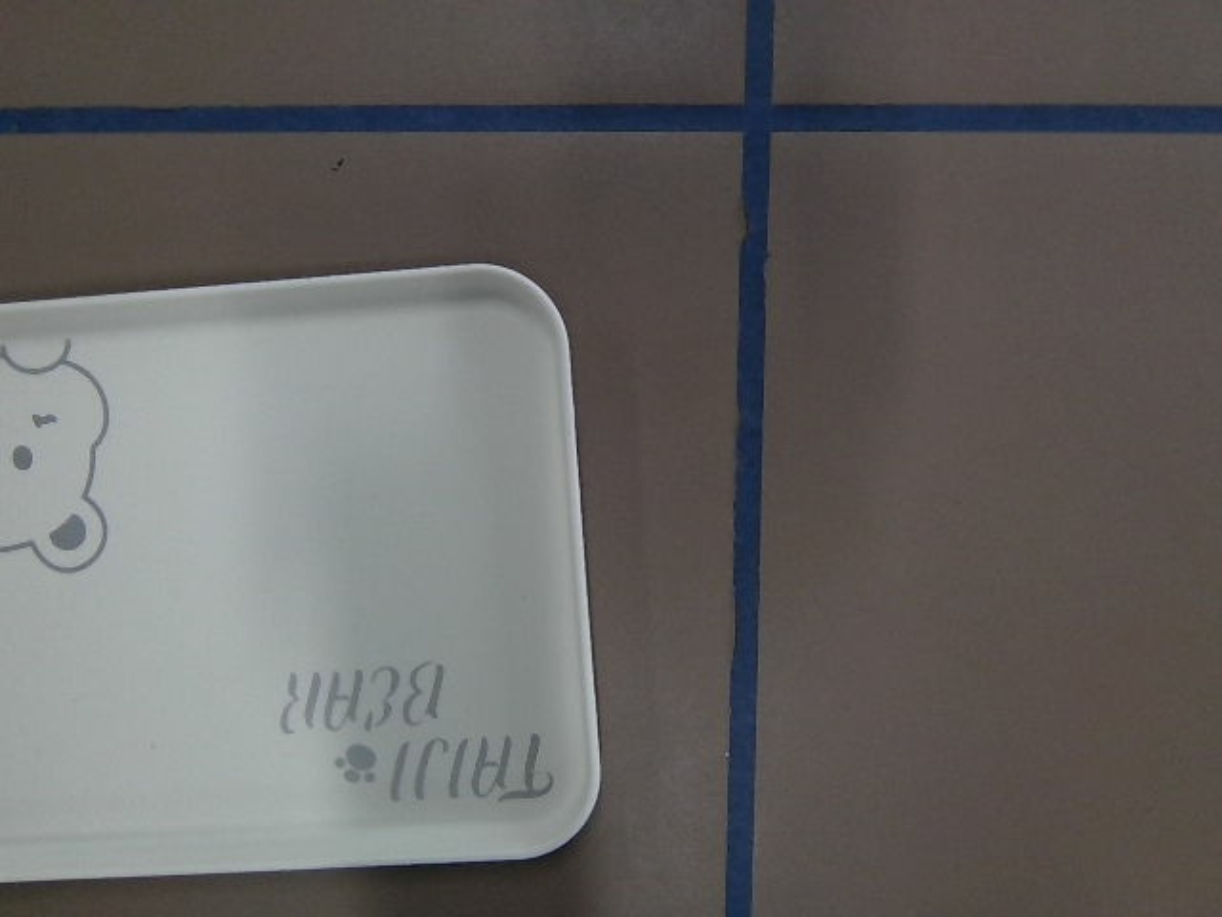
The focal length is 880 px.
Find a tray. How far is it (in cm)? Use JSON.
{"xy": [294, 648], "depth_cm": 34.1}
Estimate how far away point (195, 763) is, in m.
0.344
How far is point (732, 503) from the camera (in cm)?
33.2
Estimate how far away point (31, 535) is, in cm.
34.4
